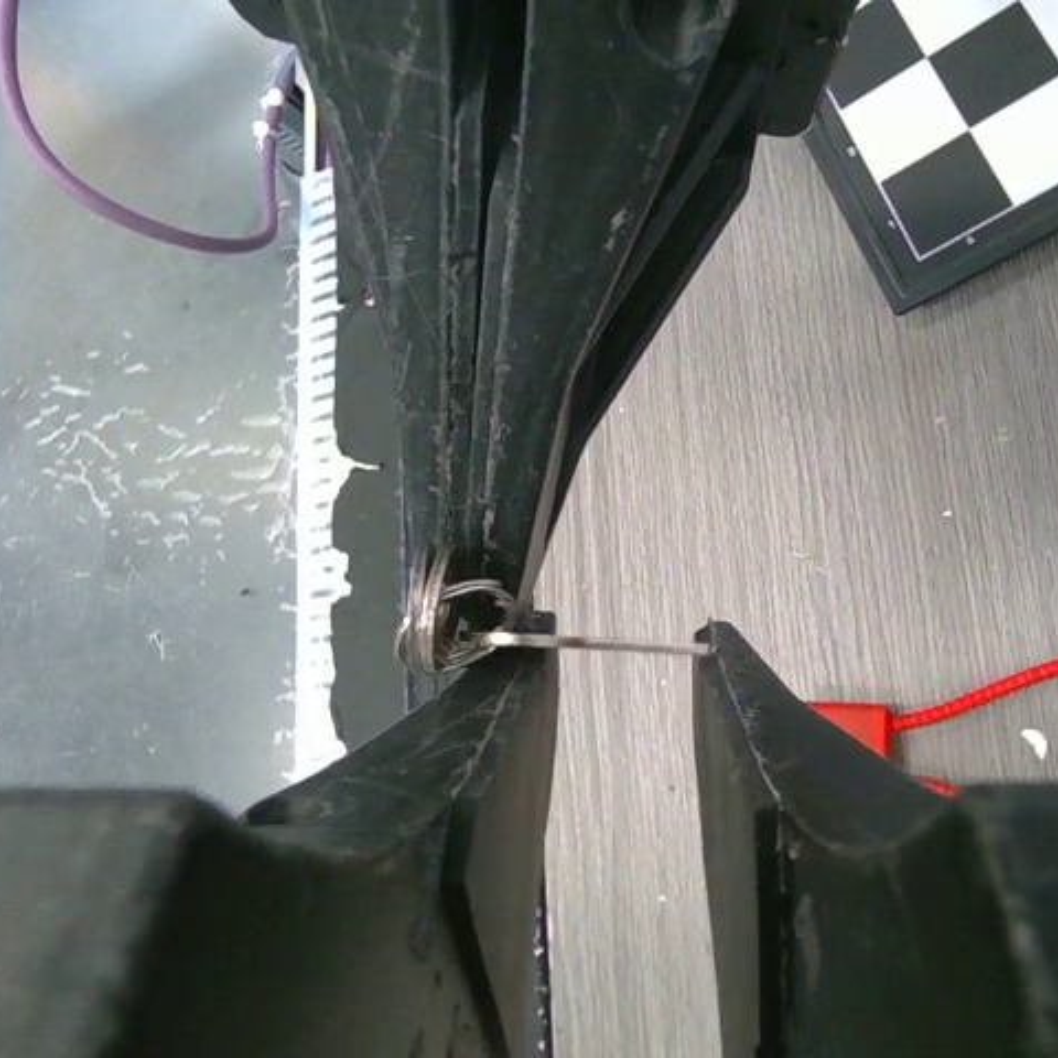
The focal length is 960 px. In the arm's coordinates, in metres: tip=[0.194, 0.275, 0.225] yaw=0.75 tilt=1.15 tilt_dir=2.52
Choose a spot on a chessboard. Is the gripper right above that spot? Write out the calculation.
Chessboard: pixel (1010, 109)
Where the gripper would land: (622, 639)
Offset right in the image ≈ 0.065 m
Offset up in the image ≈ 0.203 m
Image right, in the arm's axes = (cos(yaw), sin(yaw)) = (cos(0.75), sin(0.75)) = (0.732, 0.682)
Image up, in the arm's axes = (-sin(yaw), cos(yaw)) = (-0.682, 0.732)
Move = offset right * image right + offset up * image up = 0.065 * (0.732, 0.682) + 0.203 * (-0.682, 0.732) = (-0.091, 0.193) m
New position = tip + move = (0.194, 0.275) + (-0.091, 0.193) = (0.103, 0.468) m
Length of the move = sqrt((-0.091)^2 + 0.193^2) = 0.213 m
Lined up (within 0.02 m)? 0.213 >= 0.02, so no
